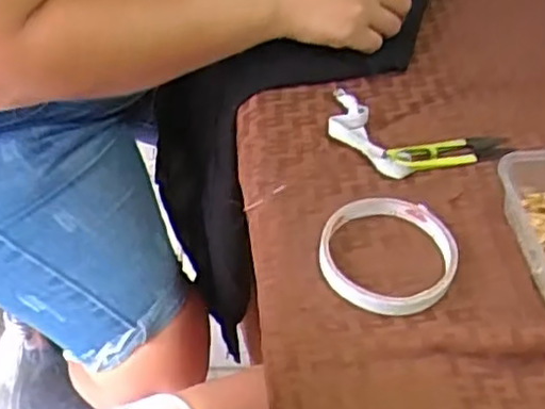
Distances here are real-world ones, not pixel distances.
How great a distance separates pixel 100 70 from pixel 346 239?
22.1cm

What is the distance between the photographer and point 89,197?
679mm

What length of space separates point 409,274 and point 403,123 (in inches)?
5.62

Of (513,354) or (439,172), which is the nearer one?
(513,354)

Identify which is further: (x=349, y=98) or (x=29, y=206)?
(x=29, y=206)

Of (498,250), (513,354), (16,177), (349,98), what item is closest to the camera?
(513,354)

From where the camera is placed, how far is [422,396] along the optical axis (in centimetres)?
40.5

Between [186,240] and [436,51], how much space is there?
415 millimetres

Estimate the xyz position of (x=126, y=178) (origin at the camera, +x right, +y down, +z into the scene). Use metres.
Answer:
(-0.143, -0.026, 0.706)

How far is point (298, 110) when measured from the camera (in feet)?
1.836

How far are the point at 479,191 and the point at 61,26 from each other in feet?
1.029

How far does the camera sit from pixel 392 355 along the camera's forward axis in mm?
419

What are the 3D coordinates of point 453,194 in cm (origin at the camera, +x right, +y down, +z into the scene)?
(12.5, -0.7, 50.8)

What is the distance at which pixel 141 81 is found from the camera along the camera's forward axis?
0.554 m

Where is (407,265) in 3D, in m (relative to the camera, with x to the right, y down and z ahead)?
(0.086, 0.039, 0.472)

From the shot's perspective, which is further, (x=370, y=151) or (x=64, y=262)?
(x=64, y=262)

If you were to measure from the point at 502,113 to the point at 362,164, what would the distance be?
12.5 cm

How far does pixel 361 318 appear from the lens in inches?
17.22

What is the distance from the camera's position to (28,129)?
678 millimetres

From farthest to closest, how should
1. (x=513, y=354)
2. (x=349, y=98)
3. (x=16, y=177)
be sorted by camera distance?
(x=16, y=177), (x=349, y=98), (x=513, y=354)

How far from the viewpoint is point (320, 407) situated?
397mm

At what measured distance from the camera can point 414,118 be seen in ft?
1.855

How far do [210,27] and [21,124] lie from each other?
231mm
